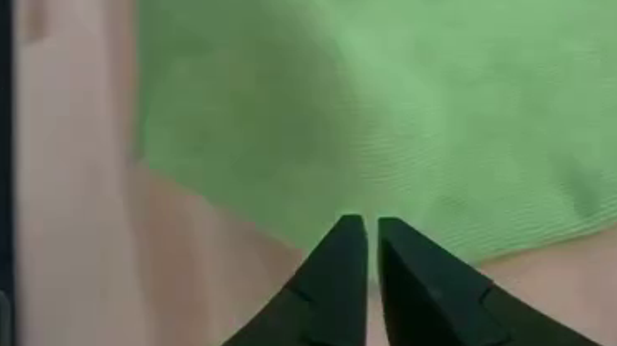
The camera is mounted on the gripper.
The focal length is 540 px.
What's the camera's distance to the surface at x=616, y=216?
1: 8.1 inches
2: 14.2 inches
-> 1
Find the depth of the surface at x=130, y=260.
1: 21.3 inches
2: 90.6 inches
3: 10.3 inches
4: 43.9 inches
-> 3
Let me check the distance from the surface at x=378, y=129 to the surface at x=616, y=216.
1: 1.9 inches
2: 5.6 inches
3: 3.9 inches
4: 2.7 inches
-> 3
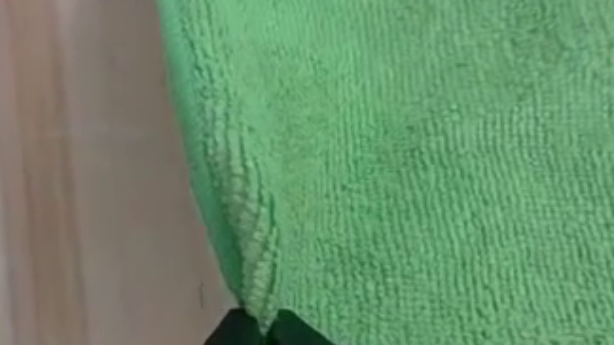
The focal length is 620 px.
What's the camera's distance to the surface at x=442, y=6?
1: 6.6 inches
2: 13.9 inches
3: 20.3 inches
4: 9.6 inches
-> 1
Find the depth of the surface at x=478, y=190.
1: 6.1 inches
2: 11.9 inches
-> 1
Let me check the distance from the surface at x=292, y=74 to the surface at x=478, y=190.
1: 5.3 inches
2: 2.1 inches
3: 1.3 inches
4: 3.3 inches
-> 2
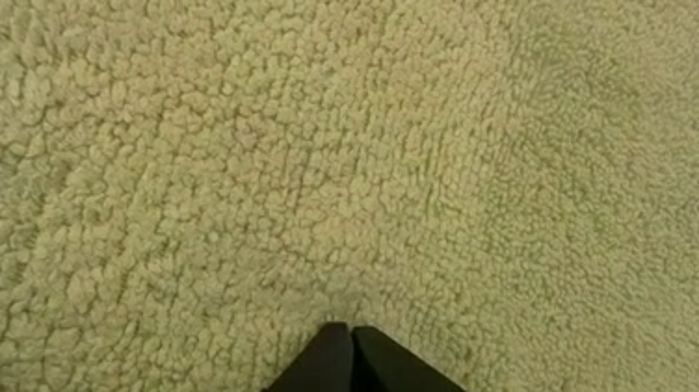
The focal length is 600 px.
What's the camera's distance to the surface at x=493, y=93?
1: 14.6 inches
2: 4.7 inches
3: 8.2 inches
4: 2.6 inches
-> 2
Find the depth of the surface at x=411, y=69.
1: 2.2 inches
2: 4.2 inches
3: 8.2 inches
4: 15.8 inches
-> 2
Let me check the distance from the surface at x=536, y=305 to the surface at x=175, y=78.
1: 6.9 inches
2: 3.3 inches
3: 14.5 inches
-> 2
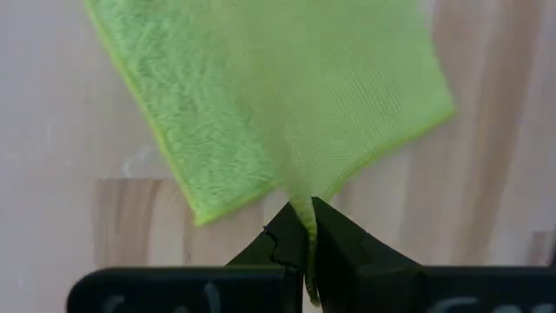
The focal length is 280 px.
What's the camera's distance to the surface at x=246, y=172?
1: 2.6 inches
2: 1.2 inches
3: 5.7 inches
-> 3
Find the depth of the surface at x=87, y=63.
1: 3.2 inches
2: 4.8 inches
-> 2
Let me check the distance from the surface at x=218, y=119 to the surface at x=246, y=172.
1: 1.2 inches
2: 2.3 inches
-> 1
